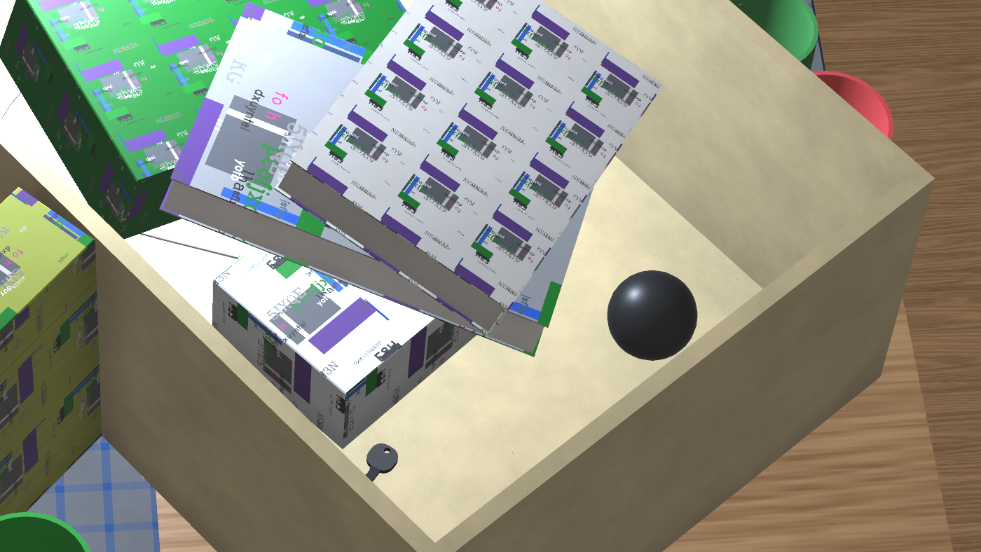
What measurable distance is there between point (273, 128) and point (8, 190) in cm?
16.0

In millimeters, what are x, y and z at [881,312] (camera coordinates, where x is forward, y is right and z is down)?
(2422, 239, 22)

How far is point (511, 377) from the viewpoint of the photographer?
248.7 centimetres

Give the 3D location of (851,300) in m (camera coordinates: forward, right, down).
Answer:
(2.365, 0.215, 0.014)

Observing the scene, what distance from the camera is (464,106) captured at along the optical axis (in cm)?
234.0

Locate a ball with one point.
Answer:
[652,315]

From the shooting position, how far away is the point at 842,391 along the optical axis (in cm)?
247.3

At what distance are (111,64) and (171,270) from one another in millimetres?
187

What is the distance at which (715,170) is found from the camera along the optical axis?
2.497 metres

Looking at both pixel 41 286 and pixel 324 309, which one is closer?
pixel 41 286

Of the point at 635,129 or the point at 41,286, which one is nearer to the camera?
the point at 41,286

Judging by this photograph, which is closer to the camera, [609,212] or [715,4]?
[715,4]

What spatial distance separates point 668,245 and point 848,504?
21.6cm

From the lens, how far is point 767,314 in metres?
2.274

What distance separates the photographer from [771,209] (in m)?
2.470

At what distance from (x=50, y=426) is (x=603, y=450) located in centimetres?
35.7

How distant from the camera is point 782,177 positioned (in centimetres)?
243.8

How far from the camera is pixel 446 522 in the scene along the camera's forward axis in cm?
242.6
